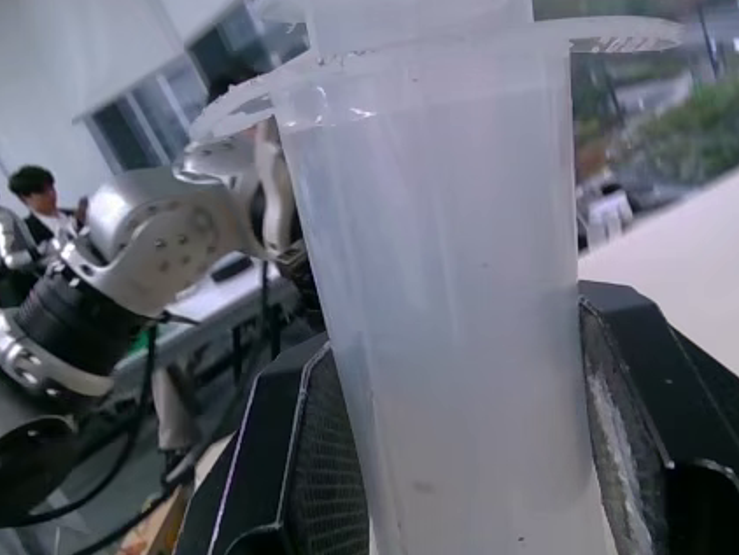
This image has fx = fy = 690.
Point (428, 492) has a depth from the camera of 0.087m.
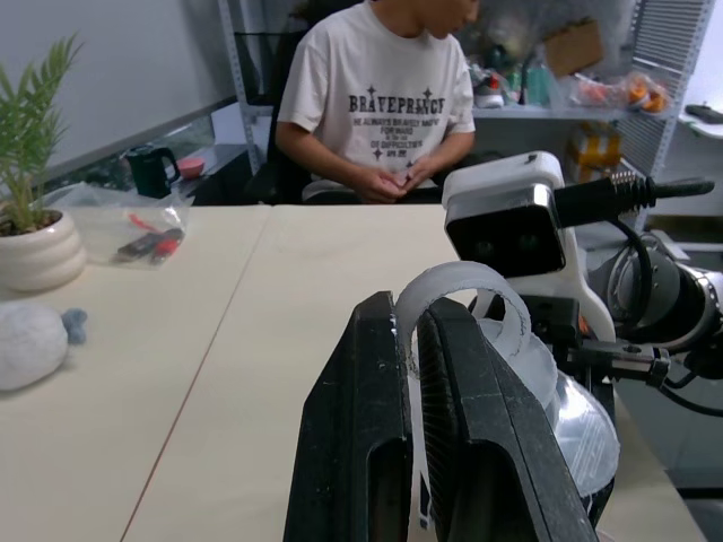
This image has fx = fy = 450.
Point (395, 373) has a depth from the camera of 0.068m.
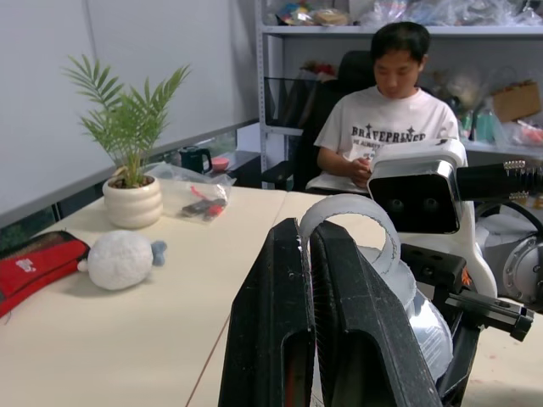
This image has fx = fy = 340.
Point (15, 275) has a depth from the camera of 0.414m.
